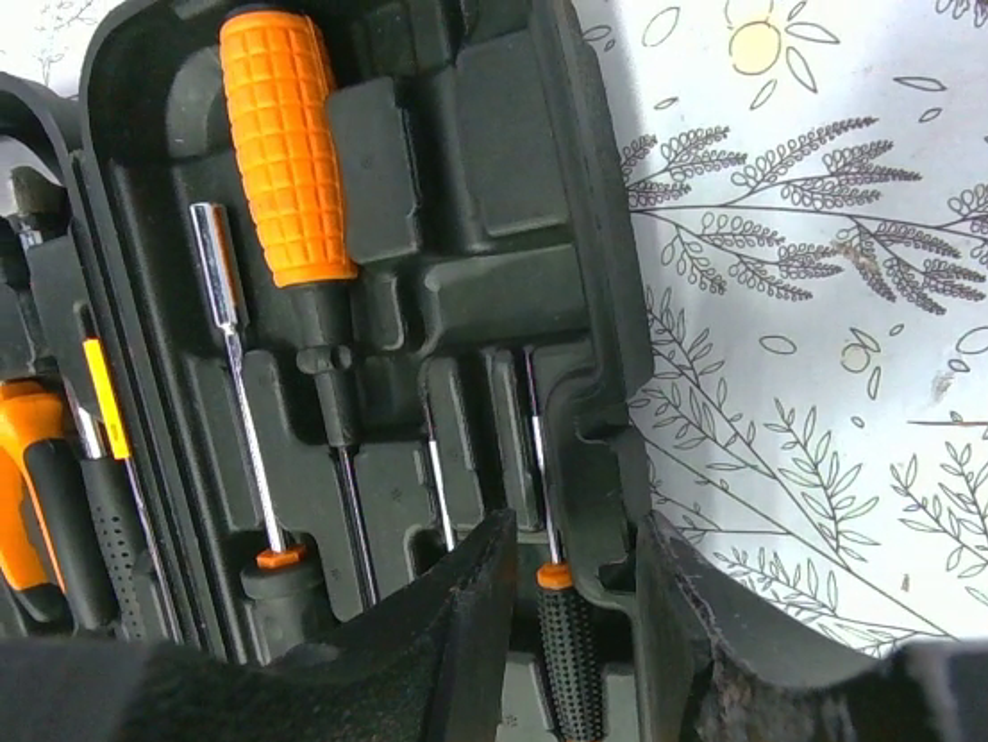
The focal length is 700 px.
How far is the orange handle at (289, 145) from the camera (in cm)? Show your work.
True span ≈ 2.4 cm
Opposite edges: (235, 152), (333, 140)
Span in the image = √((333 - 235)² + (152 - 140)²) = 99 px
Depth = focal length × true span / span in the image = 700 × 2.4 / 99 = 17.0 cm
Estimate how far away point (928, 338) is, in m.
0.142
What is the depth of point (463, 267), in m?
0.160
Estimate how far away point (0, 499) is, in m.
0.259
